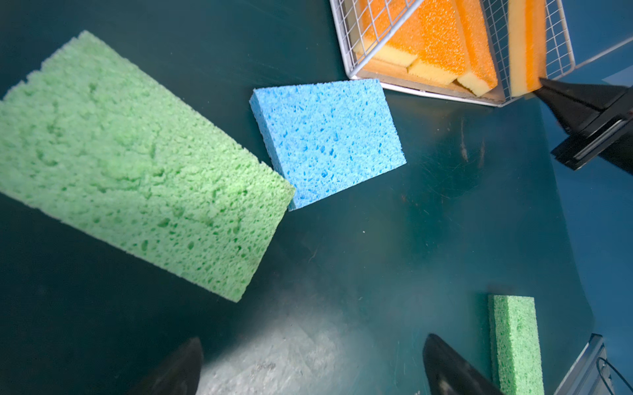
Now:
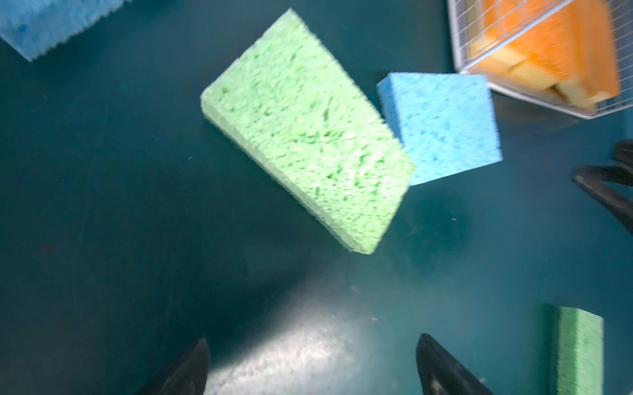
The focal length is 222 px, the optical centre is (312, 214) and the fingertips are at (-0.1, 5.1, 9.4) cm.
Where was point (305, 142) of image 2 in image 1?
[119, 190]
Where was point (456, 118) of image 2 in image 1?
[346, 128]
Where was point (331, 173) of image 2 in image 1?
[167, 219]
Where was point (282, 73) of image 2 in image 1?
[77, 109]
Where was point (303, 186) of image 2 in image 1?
[121, 244]
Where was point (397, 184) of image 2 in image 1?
[267, 214]
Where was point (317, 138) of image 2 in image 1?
[142, 180]
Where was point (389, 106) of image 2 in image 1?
[262, 125]
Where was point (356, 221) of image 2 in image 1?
[210, 269]
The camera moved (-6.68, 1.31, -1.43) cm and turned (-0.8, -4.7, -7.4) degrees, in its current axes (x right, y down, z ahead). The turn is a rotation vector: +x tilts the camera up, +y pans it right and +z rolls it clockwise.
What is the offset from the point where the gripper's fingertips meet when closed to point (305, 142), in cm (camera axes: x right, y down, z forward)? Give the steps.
In image 1: (119, 190)
Lens distortion: small
With the camera's turn undone = (119, 190) rotated by (0.8, 4.7, 7.4) degrees = (153, 166)
Parallax in x = 153 - 305 = -152 px
Pixels from centre = 153 - 312 = -159 px
Depth = (focal length * move right - pixels from centre * move ahead) / parallax = (222 * (-6.68) - (-159) * (-1.43)) / (-152) = (-1482.96 - 227.37) / (-152) = -1710.33 / (-152) = 11.3 cm
Right of the camera: about -0.4 cm
Down from the camera: about -3.4 cm
From the fingertips = (right, down, depth) - fingertips = (-0.4, -3.4, 11.3) - (-0.1, 5.1, 9.4) = (-0.3, -8.5, 1.9) cm
Between the fingers? no
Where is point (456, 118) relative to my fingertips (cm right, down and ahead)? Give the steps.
In image 1: (346, 128)
Lens distortion: small
With the camera's turn undone = (346, 128) rotated by (0.8, 4.7, 7.4) degrees = (376, 129)
Parallax in x = 376 - 456 = -80 px
Pixels from centre = 376 - 312 = 64 px
Depth = (focal length * move right - pixels from centre * move ahead) / parallax = (222 * (-6.68) - 64 * (-1.43)) / (-80) = (-1482.96 - (-91.52)) / (-80) = -1391.44 / (-80) = 17.4 cm
Right of the camera: about 11.2 cm
Down from the camera: about -7.0 cm
From the fingertips = (right, down, depth) - fingertips = (11.2, -7.0, 17.4) - (-0.1, 5.1, 9.4) = (11.3, -12.1, 8.0) cm
Between the fingers? no
